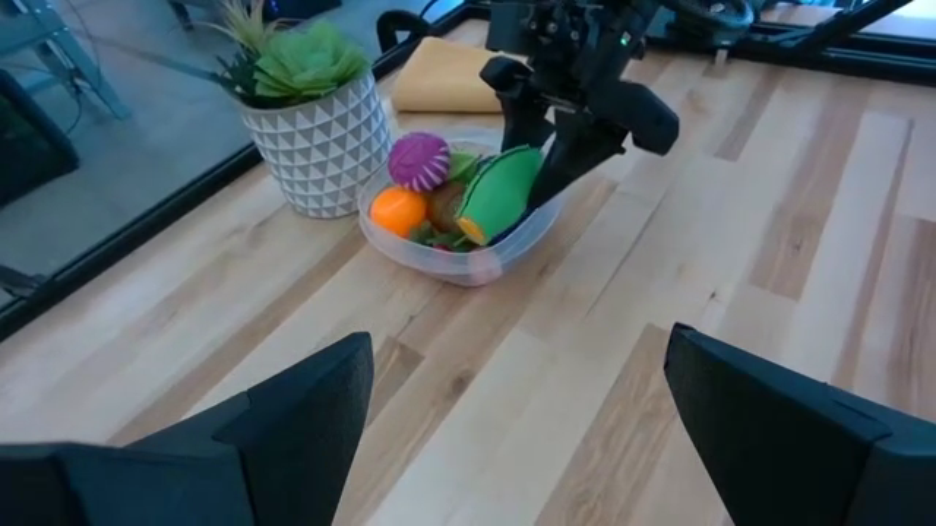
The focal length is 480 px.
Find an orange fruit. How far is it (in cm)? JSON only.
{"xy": [395, 212], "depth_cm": 41.8}
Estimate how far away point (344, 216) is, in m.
0.499
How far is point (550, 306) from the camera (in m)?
0.391
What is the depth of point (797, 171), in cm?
46.0
